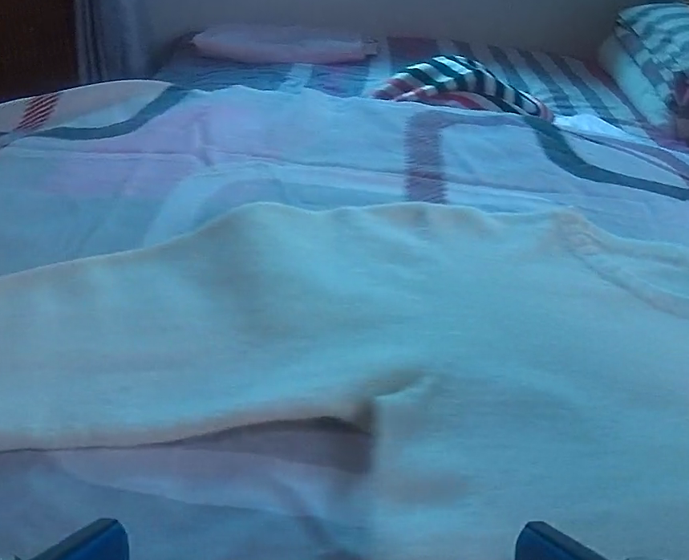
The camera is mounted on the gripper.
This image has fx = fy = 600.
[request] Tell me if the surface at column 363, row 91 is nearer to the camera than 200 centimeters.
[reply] yep
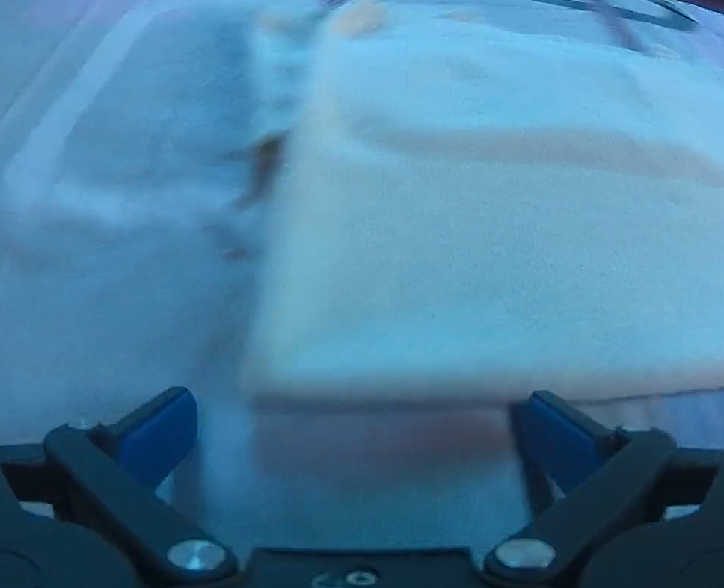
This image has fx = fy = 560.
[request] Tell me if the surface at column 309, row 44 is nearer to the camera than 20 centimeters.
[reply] nope
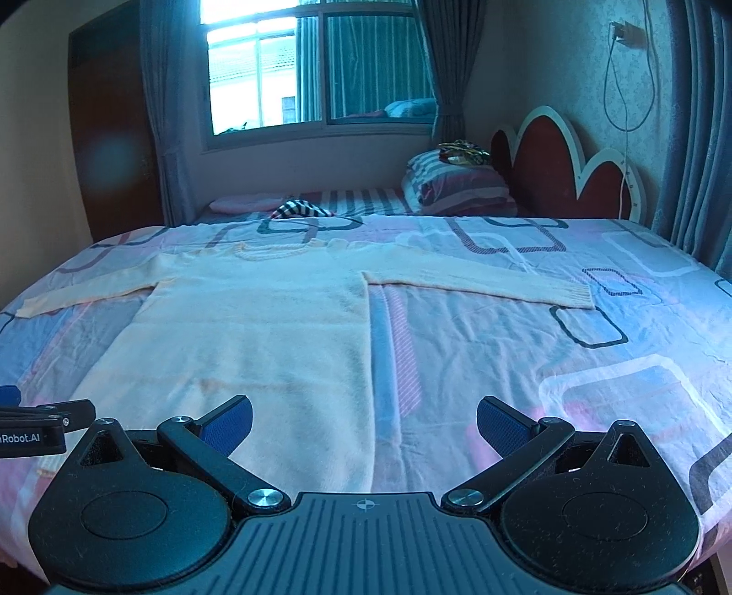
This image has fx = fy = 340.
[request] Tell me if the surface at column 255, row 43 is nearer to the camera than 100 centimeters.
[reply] nope
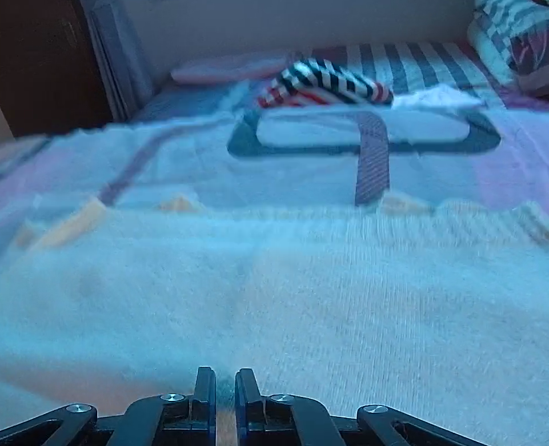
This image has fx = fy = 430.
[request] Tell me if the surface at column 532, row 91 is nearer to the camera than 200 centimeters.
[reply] yep
